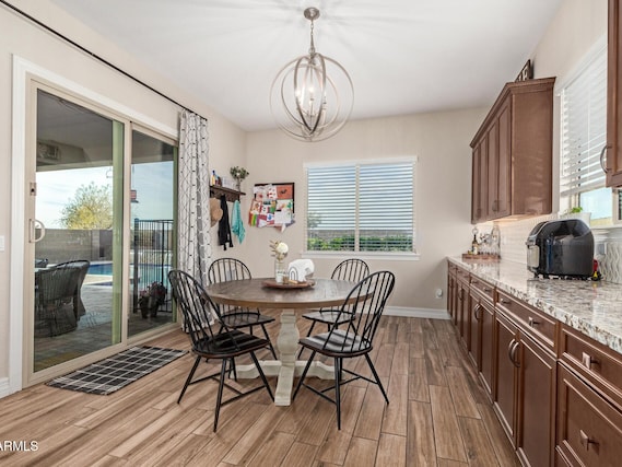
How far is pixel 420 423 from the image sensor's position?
2.13 metres

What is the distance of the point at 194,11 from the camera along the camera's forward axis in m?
2.74

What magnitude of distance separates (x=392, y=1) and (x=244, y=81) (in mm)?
1956

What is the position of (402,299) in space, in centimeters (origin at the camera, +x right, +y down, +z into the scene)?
(133, 95, 495)

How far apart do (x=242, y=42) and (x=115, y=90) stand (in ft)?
4.24

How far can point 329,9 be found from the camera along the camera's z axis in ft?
8.81

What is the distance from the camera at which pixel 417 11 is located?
269 centimetres

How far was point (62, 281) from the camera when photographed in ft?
9.37

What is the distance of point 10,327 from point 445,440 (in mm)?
2980

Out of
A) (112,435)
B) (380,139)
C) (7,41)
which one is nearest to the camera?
(112,435)

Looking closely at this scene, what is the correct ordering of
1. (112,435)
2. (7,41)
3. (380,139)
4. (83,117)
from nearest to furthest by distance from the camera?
(112,435) < (7,41) < (83,117) < (380,139)

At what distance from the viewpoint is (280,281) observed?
2.80 metres

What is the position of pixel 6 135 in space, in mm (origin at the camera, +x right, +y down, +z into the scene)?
(-2130, -687, 2393)

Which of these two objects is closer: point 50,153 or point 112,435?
point 112,435

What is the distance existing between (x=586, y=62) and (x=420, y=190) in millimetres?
2697

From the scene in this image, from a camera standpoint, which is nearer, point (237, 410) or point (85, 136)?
point (237, 410)

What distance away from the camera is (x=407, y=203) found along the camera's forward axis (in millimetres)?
5002

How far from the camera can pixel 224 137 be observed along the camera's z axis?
5139 mm

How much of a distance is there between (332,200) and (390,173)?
966 mm

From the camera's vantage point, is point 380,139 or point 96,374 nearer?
point 96,374

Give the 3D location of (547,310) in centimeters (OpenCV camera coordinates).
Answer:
(93, 30, 135)

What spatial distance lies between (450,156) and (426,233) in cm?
111

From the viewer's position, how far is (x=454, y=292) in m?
4.02
